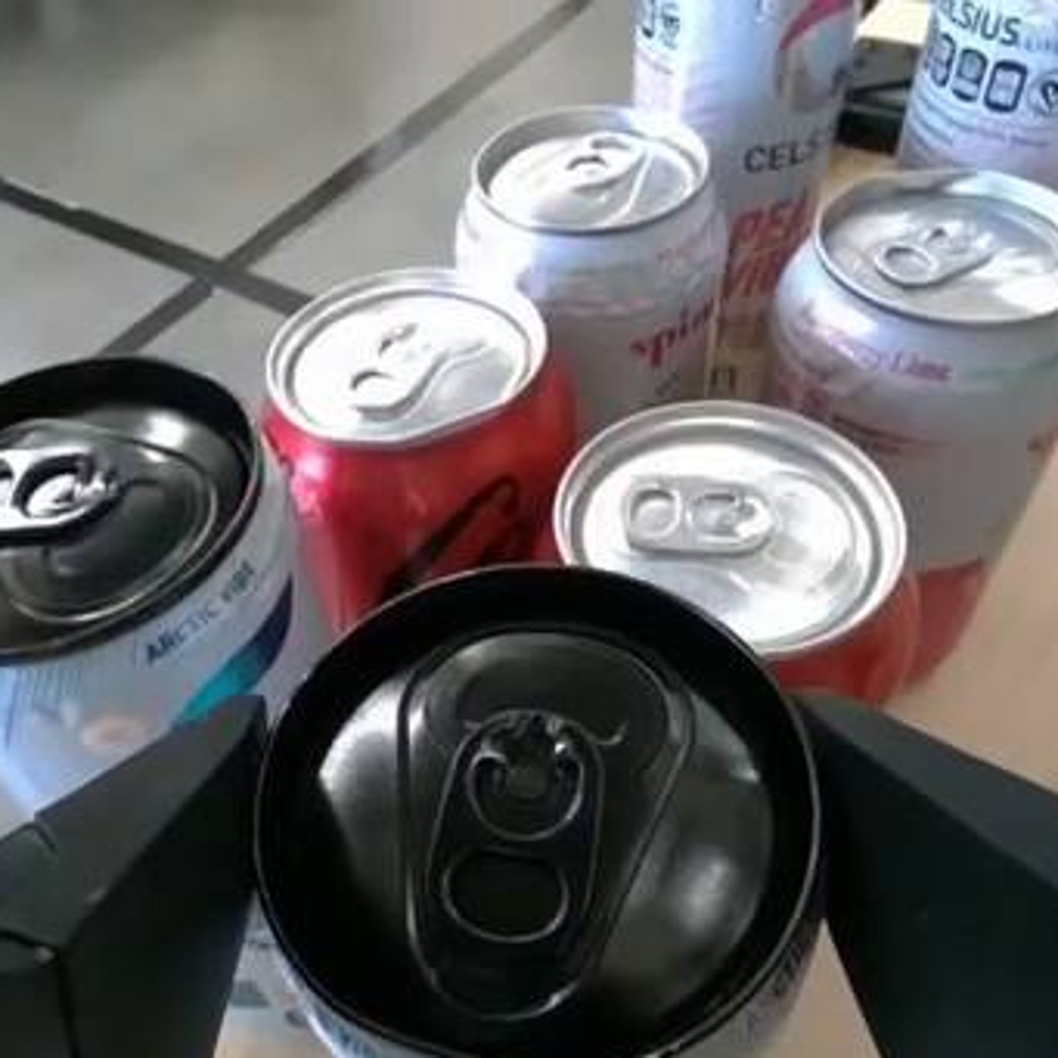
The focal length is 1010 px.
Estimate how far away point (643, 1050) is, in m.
0.08
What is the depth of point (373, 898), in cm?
9.1
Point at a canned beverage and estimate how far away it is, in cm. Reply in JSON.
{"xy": [938, 299], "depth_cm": 19.1}
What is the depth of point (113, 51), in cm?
299.1
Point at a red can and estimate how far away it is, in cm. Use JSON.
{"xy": [420, 414], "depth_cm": 17.9}
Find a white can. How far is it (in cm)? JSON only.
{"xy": [746, 60], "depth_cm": 25.0}
